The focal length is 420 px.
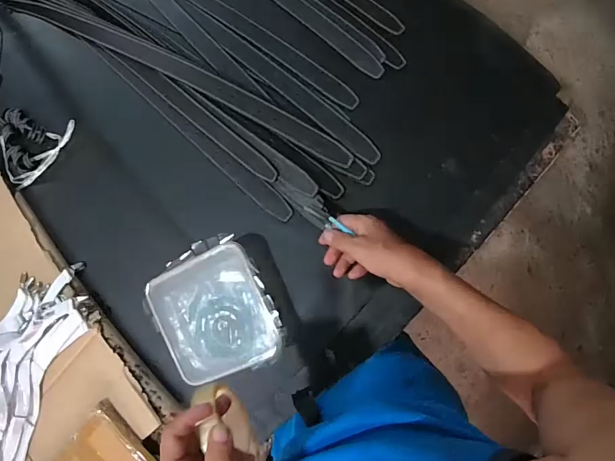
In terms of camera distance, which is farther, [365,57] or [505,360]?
[365,57]

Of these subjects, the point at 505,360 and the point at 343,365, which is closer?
the point at 505,360

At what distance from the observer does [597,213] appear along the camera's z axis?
49.47 inches

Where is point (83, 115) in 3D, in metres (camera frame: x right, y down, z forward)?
(-0.396, -0.207, 0.646)

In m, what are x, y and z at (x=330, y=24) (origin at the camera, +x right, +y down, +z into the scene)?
(0.036, -0.321, 0.594)

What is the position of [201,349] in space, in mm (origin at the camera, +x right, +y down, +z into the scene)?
(-148, 166, 554)

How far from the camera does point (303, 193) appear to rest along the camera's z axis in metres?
0.574

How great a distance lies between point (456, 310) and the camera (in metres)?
0.433

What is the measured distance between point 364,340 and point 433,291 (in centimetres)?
16.1

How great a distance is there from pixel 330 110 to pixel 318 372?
1.235 feet

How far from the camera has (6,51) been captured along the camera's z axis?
696 mm

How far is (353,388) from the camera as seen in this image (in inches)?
18.48

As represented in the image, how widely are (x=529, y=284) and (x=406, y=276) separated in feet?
3.383

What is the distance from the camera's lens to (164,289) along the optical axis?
0.571 m

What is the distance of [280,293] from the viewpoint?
0.588 meters

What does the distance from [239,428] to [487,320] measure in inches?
11.22

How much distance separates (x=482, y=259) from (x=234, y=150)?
1017 millimetres

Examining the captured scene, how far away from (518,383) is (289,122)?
44.8cm

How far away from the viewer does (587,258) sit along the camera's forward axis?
4.046 ft

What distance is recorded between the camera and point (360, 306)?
568mm
